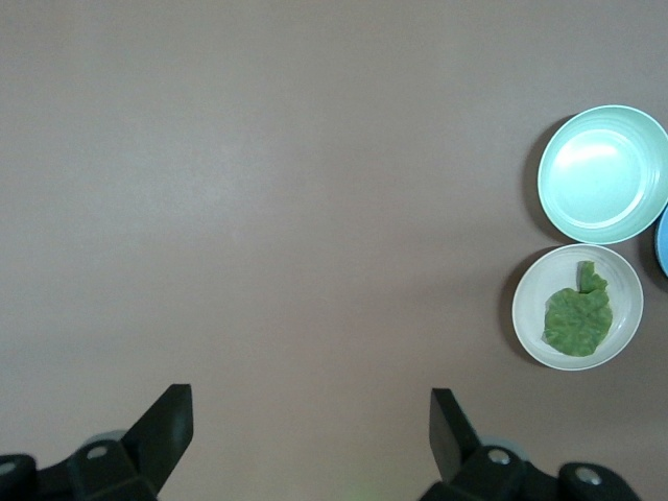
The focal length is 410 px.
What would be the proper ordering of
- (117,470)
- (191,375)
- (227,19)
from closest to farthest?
(117,470) → (227,19) → (191,375)

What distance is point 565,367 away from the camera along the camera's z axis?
0.629 meters

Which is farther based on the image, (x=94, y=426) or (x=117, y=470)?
(x=94, y=426)

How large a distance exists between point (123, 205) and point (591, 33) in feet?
2.396

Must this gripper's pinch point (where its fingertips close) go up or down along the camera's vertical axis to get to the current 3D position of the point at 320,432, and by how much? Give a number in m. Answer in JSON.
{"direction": "down", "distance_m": 0.230}

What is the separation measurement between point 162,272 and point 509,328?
552 millimetres

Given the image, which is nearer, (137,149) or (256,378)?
(137,149)

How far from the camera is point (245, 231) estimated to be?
2.020ft

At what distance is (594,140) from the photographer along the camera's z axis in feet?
1.934

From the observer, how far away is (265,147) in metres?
0.598

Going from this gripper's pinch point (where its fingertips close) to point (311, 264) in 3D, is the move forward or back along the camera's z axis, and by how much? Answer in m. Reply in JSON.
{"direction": "forward", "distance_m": 0.459}

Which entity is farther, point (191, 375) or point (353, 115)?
point (191, 375)

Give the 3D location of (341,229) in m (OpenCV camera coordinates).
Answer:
(0.007, -0.039, 0.615)

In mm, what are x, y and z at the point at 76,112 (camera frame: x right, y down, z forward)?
(-384, -211, 591)

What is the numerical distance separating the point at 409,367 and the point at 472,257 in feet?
0.661

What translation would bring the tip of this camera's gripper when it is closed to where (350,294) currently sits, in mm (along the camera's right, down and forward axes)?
(30, 0, 466)

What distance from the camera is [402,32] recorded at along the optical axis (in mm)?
575

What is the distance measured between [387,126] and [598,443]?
62.2cm

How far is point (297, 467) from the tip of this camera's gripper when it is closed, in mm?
589

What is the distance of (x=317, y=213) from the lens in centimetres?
61.2

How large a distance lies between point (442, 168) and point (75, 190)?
1.814 feet

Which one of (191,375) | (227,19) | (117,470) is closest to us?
(117,470)

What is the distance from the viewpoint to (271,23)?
0.573 meters

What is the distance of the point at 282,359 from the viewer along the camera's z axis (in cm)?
64.5

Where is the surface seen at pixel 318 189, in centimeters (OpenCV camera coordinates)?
(-2.8, -9.8, 60.7)

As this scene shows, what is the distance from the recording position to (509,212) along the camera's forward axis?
0.612m

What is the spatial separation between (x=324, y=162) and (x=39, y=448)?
664 mm
